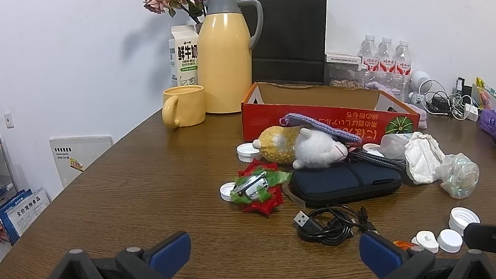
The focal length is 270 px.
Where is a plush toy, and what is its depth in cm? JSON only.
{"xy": [315, 149], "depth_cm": 30.2}
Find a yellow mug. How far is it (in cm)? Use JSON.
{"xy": [183, 103], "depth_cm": 52.7}
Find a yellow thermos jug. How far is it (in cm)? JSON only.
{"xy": [227, 45], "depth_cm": 56.3}
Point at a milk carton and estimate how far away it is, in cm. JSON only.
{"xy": [183, 46], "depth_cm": 64.3}
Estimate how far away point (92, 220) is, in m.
0.262
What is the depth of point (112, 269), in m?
0.080
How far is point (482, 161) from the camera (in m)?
0.437
